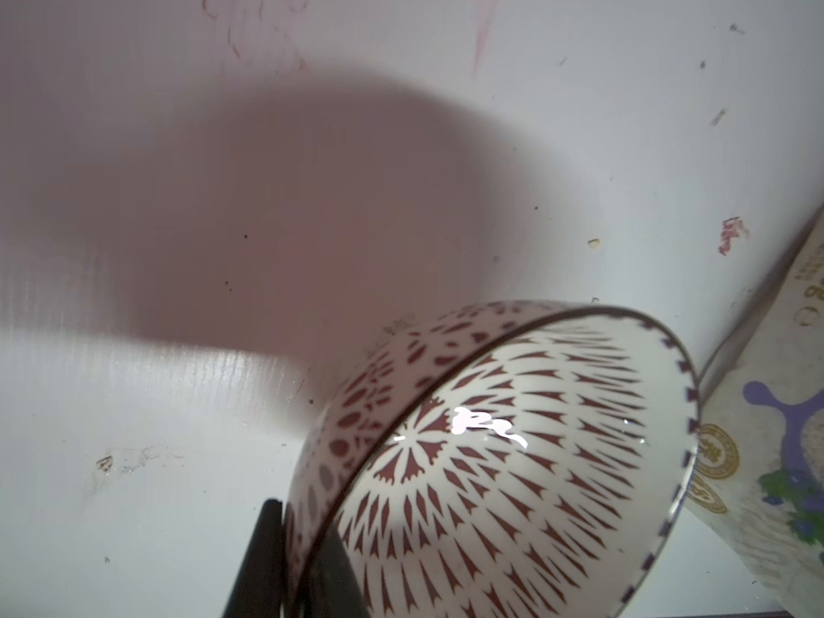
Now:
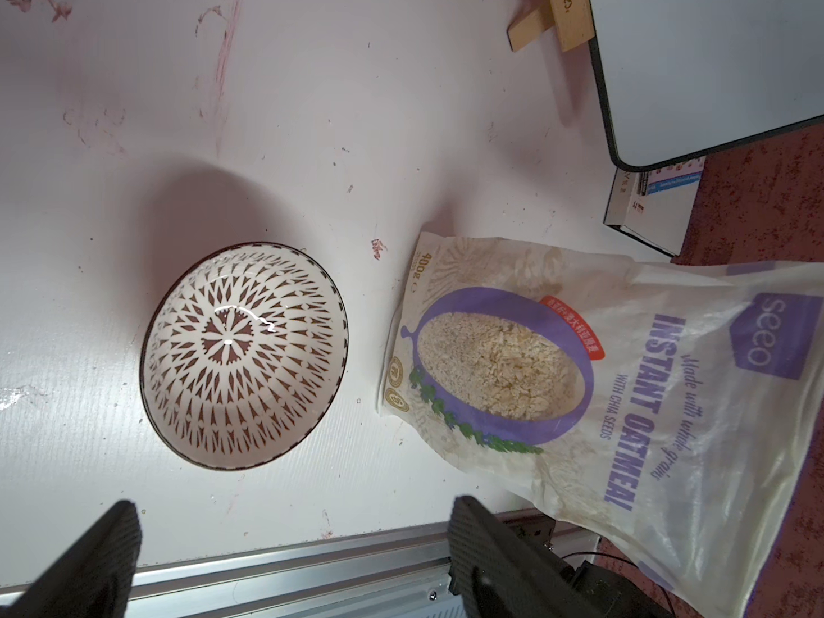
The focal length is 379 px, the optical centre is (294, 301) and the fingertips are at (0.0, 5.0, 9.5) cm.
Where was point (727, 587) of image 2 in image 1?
out of view
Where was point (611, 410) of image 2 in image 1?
out of view
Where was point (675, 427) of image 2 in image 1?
out of view
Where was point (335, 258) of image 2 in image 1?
[640, 255]
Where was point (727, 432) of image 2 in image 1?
out of view
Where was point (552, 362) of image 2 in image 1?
out of view
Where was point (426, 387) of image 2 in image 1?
[808, 514]
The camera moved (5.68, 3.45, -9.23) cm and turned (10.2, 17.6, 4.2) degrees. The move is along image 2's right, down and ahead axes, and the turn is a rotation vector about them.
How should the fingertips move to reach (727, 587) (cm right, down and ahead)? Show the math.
Match in image 1: out of view, so can't triangulate
Estimated depth ≈ 16.2 cm
Right of the camera ≈ 18.6 cm
Down from the camera ≈ 11.5 cm
Offset = (right, down, depth) - fingertips = (18.6, 11.5, 16.2) - (0.0, 5.0, 9.5) = (18.6, 6.5, 6.7) cm
Between the fingers? no
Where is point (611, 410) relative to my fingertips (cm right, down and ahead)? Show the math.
Match in image 1: out of view, so can't triangulate
Estimated depth ≈ 19.3 cm
Right of the camera ≈ 16.2 cm
Down from the camera ≈ 5.2 cm
Offset = (right, down, depth) - fingertips = (16.2, 5.2, 19.3) - (0.0, 5.0, 9.5) = (16.2, 0.2, 9.8) cm
Between the fingers? no
